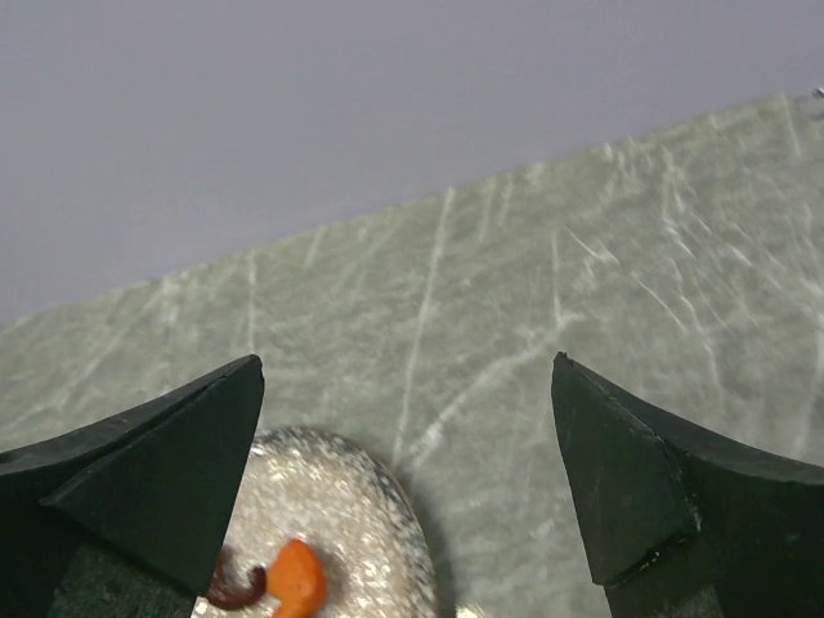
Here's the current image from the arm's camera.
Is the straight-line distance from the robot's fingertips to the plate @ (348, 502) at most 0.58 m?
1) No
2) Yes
2
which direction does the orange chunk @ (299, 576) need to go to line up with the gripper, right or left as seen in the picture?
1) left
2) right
2
